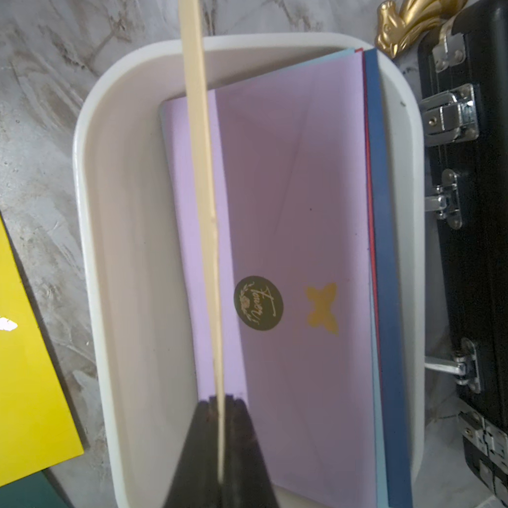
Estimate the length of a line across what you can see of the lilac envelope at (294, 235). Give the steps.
True size ≈ 21.1 cm
Edges: (285, 69), (309, 498)
Size in pixels = sqrt((309 - 285)^2 + (498 - 69)^2) = 430 px
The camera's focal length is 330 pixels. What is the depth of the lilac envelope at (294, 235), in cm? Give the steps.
Depth = focal length * true size / size in pixels = 330 * 21.1 / 430 = 16.2 cm
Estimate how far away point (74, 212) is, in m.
0.210
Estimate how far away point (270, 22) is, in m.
0.207
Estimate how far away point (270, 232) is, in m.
0.168
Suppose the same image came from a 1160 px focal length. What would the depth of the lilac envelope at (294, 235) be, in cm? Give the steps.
Depth = focal length * true size / size in pixels = 1160 * 21.1 / 430 = 56.9 cm
